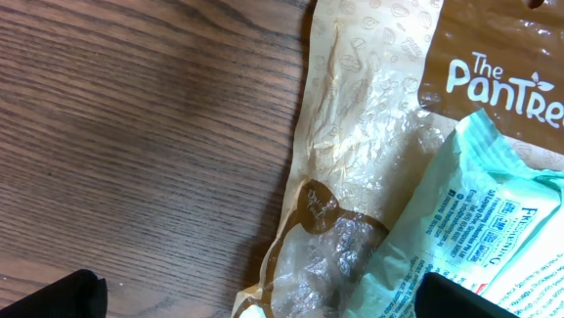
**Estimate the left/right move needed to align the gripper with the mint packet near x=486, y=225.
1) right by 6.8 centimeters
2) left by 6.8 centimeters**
1)

